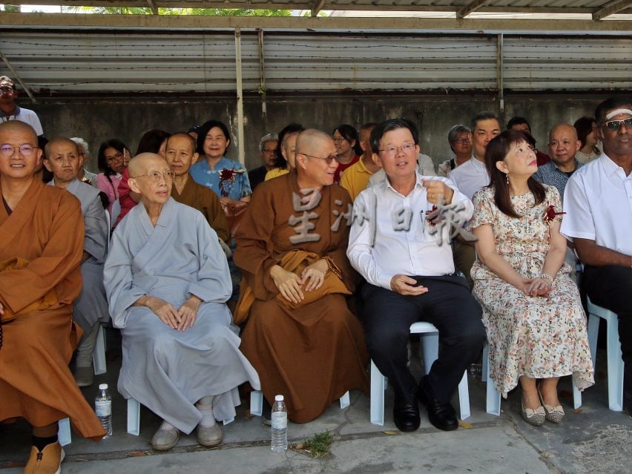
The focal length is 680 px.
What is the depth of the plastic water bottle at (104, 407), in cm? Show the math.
Endpoints: (102, 383), (104, 438)
True span: about 28.0 cm
Apparent span = sqrt((104 - 102)^2 + (438 - 383)^2) = 55 px
Distance from the camera = focal length * true span / apparent span = 680 * 28.0 / 55 = 346.2 cm
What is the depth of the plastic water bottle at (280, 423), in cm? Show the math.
Endpoints: (279, 394), (279, 452)
True span: about 28.9 cm
Apparent span = 452 - 394 = 58 px
Distance from the camera = focal length * true span / apparent span = 680 * 28.9 / 58 = 338.8 cm
